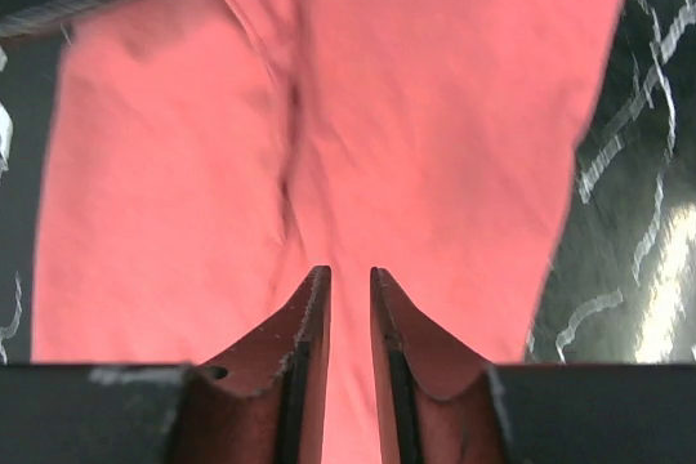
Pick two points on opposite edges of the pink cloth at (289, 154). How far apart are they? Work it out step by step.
Actual span ≈ 23.2 cm
Edges: (59, 93), (561, 228)
Span in pixels = √((561 - 59)² + (228 - 93)²) = 520 px
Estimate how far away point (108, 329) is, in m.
0.253
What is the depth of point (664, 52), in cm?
19.4
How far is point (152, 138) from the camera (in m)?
0.225
